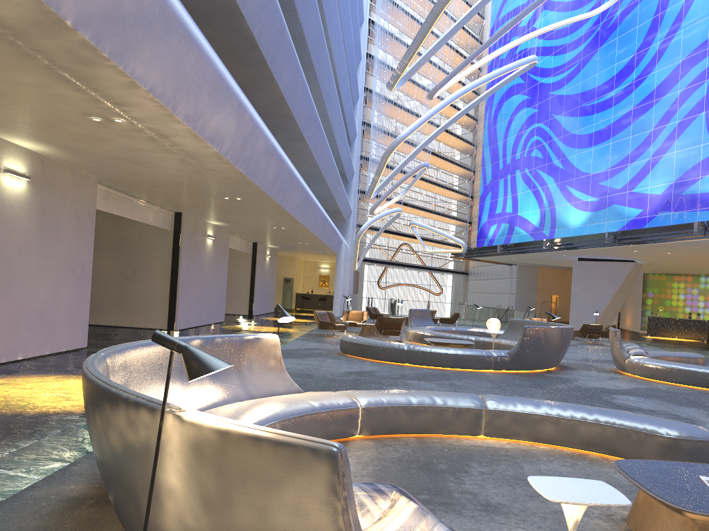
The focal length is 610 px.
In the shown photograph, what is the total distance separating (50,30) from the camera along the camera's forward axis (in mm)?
5009

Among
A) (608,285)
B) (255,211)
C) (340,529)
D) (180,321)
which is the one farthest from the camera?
(608,285)

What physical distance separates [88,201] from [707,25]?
24.4 meters

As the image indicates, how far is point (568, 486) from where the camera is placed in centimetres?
297

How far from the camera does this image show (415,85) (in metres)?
52.1

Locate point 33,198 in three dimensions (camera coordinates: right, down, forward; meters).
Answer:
(-5.30, -1.45, 10.13)

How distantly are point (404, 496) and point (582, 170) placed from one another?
3213cm

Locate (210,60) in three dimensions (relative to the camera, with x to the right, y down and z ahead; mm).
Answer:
(-1761, -2761, 7487)

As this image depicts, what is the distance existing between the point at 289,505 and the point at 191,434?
491mm

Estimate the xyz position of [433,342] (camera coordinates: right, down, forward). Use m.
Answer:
(1.89, 1.34, 14.60)

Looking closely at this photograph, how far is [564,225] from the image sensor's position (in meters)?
32.9

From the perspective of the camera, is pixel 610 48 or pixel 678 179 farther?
pixel 610 48

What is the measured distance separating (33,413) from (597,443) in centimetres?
574

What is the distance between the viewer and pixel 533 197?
118 feet

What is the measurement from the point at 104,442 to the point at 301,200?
14611 mm

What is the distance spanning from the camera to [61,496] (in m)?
4.07

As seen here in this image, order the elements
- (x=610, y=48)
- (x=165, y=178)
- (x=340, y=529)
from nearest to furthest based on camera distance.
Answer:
1. (x=340, y=529)
2. (x=165, y=178)
3. (x=610, y=48)

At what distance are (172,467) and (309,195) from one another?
52.3ft

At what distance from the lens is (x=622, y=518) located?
4330 mm

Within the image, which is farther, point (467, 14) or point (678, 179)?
point (678, 179)

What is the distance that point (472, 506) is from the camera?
438 centimetres

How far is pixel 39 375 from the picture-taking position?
8.73 metres
